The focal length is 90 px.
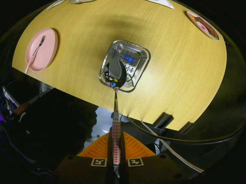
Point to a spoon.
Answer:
(115, 106)

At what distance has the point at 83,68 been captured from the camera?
0.860ft

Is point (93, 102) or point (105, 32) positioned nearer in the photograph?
point (105, 32)

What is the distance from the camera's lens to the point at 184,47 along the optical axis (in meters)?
0.208

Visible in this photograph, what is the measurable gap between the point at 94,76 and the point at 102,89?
0.056m

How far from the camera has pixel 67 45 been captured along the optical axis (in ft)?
0.746

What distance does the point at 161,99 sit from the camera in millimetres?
291

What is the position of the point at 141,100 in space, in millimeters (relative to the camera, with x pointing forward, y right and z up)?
(297, 60, -31)

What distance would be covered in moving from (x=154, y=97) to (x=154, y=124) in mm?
132

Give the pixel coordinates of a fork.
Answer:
(33, 55)

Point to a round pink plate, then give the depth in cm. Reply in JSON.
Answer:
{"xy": [49, 48], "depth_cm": 22.1}

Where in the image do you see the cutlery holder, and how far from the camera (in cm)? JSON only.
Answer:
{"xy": [131, 57], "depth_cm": 22.5}

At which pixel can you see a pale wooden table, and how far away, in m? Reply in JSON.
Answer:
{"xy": [174, 78], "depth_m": 0.257}

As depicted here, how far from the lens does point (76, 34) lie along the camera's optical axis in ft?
0.696

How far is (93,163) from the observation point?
0.170ft

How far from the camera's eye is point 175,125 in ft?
1.123

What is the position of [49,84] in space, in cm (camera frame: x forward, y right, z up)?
(29.1, -29.8, 4.2)

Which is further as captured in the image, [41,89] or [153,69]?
[41,89]

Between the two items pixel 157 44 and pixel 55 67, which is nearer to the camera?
pixel 157 44

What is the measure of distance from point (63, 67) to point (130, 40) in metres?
0.235

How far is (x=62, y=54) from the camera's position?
0.785 ft

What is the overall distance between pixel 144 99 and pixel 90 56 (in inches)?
8.95
